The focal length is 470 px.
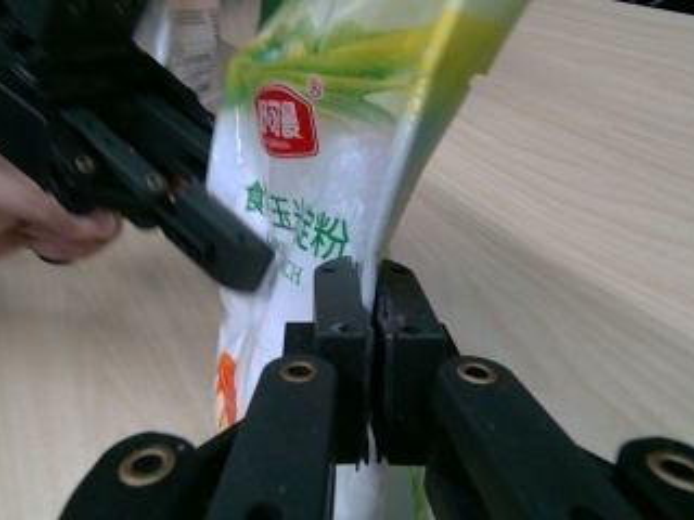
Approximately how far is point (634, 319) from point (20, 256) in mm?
383

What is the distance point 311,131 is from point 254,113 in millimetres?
40

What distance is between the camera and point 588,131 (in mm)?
329

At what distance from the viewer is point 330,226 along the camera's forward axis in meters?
0.120

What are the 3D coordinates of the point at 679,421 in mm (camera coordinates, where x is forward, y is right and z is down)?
(196, 131, 64)

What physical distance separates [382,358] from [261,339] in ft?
0.292

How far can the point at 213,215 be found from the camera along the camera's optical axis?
6.07 inches

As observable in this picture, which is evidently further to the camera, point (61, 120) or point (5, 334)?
point (5, 334)

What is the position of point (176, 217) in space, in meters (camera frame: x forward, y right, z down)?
(0.159, -0.059, -0.015)

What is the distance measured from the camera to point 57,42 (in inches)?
6.51

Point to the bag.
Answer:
[309, 172]

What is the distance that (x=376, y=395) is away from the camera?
8.0 centimetres

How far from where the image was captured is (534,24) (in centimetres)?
45.0

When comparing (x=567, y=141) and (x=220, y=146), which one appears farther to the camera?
(x=567, y=141)

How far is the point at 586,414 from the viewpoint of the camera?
0.202m

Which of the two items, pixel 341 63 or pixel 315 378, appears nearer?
pixel 315 378

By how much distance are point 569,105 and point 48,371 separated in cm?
38.6

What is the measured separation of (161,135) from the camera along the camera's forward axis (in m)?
0.188
